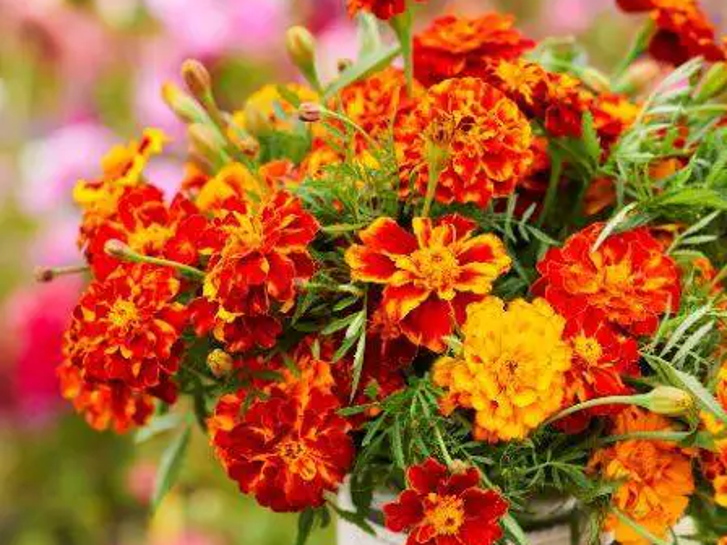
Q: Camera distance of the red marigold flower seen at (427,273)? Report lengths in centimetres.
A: 78.7 centimetres
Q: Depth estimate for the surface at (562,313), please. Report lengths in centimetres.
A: 79.5 centimetres
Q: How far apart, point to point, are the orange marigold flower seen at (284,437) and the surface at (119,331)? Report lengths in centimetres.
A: 5.8 centimetres
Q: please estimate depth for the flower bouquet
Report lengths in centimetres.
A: 78.3 centimetres
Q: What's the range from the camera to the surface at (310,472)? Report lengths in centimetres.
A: 79.6 centimetres
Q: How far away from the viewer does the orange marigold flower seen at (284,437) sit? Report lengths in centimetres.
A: 80.4 centimetres
